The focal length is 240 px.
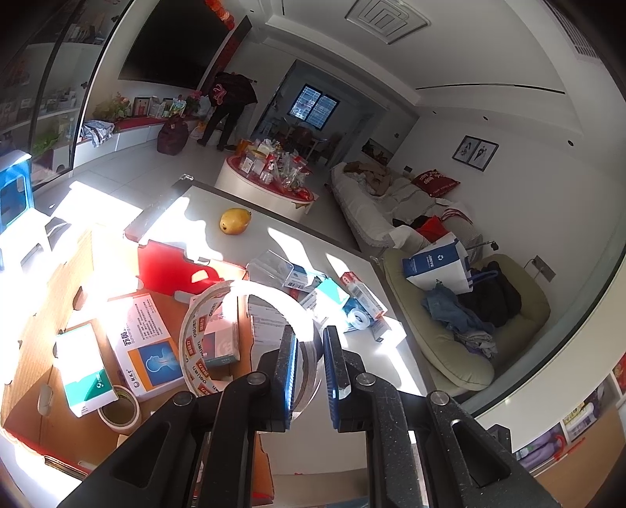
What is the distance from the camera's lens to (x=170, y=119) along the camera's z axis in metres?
1.90

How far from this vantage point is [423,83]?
8.316 ft

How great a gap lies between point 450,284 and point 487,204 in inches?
60.13

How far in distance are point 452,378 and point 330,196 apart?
3197mm

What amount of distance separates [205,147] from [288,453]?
3.42 metres

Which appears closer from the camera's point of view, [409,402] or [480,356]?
[409,402]

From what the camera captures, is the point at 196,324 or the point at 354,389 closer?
the point at 354,389

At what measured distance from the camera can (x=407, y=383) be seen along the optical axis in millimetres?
445

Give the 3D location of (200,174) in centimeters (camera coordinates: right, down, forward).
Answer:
(-104.6, -90.4, 200.4)

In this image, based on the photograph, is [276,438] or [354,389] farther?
[276,438]

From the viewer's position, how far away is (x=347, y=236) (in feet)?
8.50

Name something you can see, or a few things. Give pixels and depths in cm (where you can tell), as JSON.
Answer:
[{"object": "small clear tape roll", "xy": [359, 317]}, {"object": "open cardboard box", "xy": [39, 313]}, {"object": "sofa", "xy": [376, 207], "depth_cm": 246.6}, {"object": "yellow fruit", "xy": [234, 221], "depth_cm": 50.1}, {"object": "large tape roll", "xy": [194, 344], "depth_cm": 14.1}, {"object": "beige tape roll", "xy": [119, 410]}]

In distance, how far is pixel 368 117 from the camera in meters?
4.58

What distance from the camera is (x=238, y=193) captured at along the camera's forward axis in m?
1.50

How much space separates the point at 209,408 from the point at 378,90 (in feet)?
17.30

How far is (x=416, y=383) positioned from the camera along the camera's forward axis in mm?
461

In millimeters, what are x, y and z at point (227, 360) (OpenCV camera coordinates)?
(-92, 103, 246)

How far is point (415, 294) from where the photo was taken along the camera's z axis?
1.12 m
